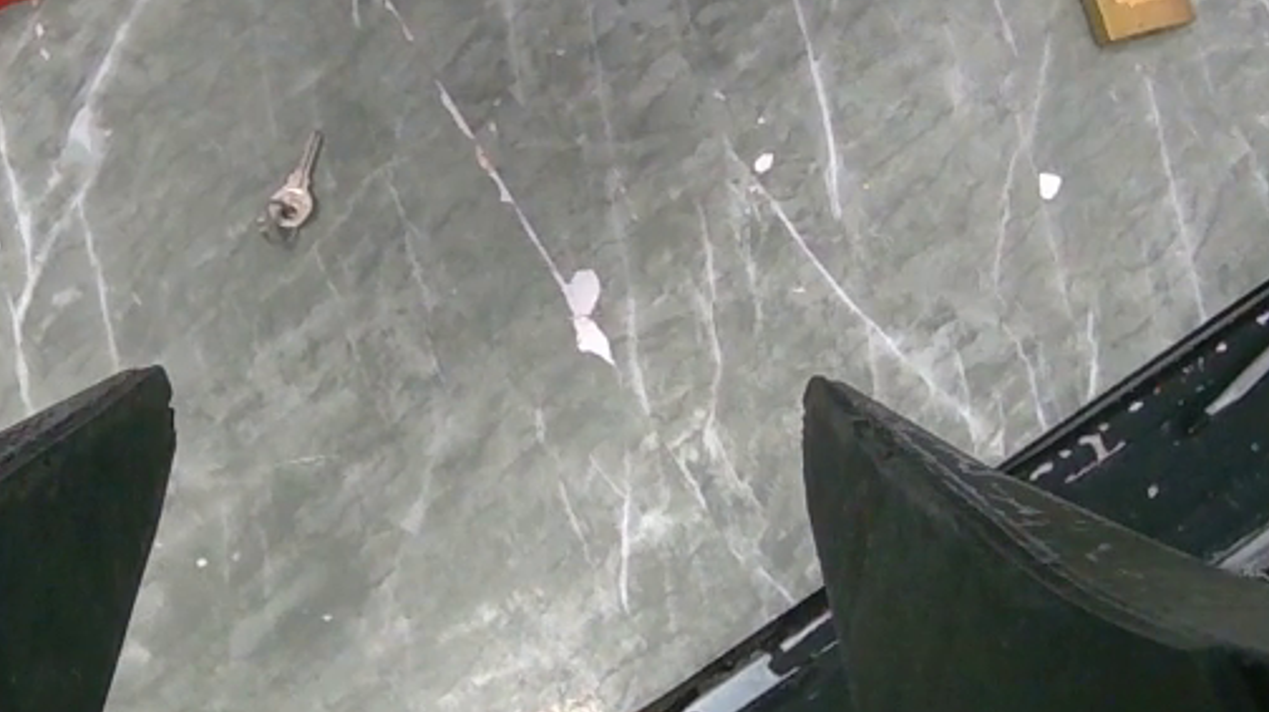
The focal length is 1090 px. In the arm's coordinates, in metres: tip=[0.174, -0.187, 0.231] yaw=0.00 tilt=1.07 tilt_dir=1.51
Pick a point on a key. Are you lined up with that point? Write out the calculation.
Key: pixel (290, 210)
Going straight down, the gripper lands at: (440, 435)
Error right in the picture ≈ -0.053 m
Error up in the picture ≈ 0.075 m
Picture right, in the arm's axes = (cos(yaw), sin(yaw)) = (cos(0.00), sin(0.00)) = (1.000, 0.000)
Picture up, in the arm's axes = (-sin(yaw), cos(yaw)) = (0.000, 1.000)
Move = error right × picture right + error up × picture up = -0.053 × (1.000, 0.000) + 0.075 × (0.000, 1.000) = (-0.053, 0.075) m
New position = tip + move = (0.174, -0.187) + (-0.053, 0.075) = (0.121, -0.112) m
Distance to move = √((-0.053)² + 0.075²) = 0.092 m
Lined up (within 0.02 m)? 0.092 ≥ 0.02, so no
